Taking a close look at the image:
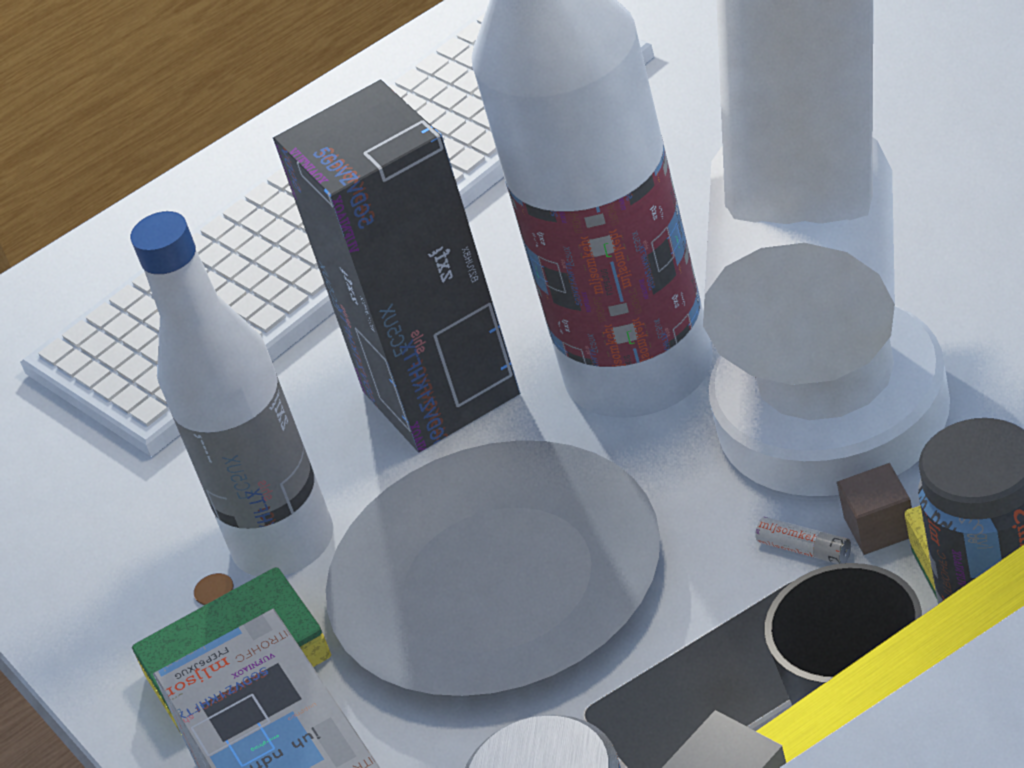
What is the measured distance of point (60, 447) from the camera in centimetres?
169.4

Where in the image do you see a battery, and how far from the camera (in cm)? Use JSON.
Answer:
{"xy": [803, 540], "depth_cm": 148.8}

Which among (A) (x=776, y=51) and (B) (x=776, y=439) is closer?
(A) (x=776, y=51)

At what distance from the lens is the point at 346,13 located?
318.1 cm

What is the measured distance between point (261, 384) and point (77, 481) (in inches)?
8.67

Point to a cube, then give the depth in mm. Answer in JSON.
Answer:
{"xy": [875, 508], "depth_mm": 1470}

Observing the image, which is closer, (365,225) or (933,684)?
(933,684)

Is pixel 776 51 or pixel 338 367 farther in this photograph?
pixel 338 367

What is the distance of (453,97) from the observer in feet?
6.007

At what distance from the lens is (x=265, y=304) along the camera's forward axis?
5.654ft

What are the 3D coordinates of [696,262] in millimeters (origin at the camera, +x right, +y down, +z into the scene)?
(110, -72, 1687)

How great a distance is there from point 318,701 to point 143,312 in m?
0.420

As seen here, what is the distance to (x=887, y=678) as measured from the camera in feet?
4.095

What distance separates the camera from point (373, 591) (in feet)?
5.035

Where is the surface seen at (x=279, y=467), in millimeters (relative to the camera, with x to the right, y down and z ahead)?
(-125, 45, 1527)

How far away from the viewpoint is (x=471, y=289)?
157.6 cm

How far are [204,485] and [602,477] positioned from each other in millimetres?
217

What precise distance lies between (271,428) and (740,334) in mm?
256

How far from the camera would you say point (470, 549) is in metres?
1.550
